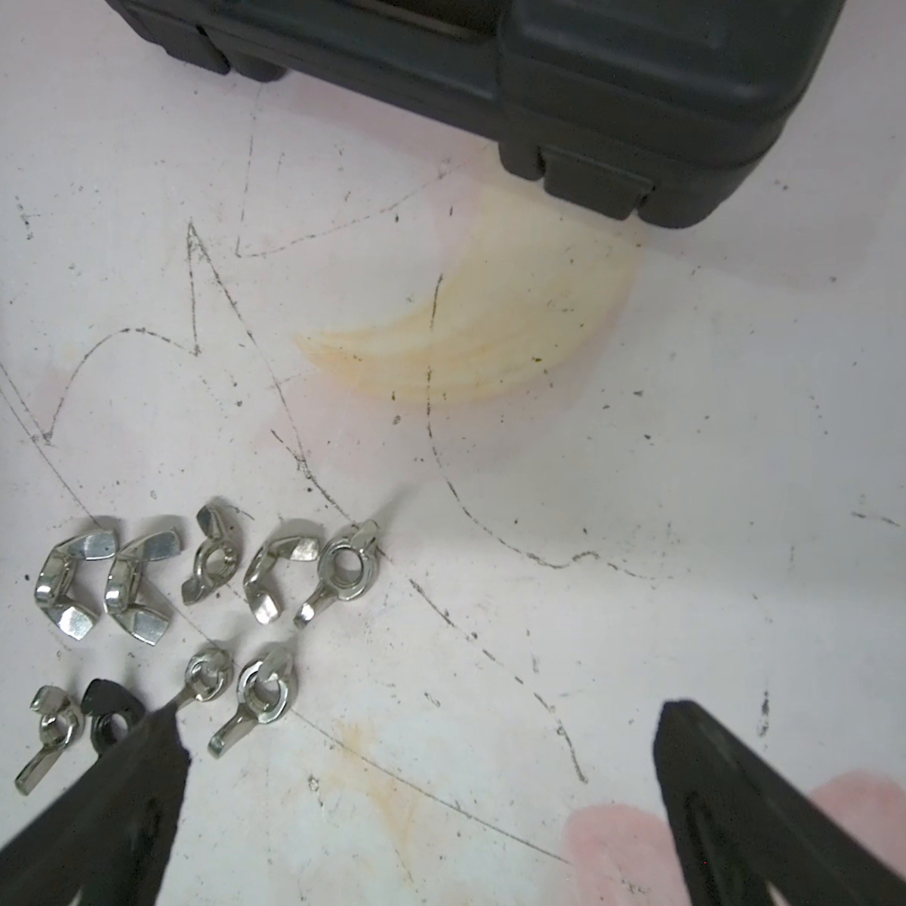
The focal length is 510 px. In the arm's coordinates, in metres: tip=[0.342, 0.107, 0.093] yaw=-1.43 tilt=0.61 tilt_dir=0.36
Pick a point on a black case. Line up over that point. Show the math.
Black case: pixel (629, 99)
Where the gripper would land: (454, 636)
Error right in the image: about 0.046 m
Error up in the image: about 0.129 m
Image right, in the arm's axes = (cos(yaw), sin(yaw)) = (cos(-1.43), sin(-1.43)) = (0.140, -0.990)
Image up, in the arm's axes = (-sin(yaw), cos(yaw)) = (0.990, 0.140)
Move = error right * image right + error up * image up = 0.046 * (0.140, -0.990) + 0.129 * (0.990, 0.140) = (0.134, -0.027) m
Goal = tip + move = (0.342, 0.107) + (0.134, -0.027) = (0.476, 0.080) m
Length of the move = sqrt(0.134^2 + (-0.027)^2) = 0.137 m
Lined up before moving (within 0.02 m)? 0.137 >= 0.02, so no
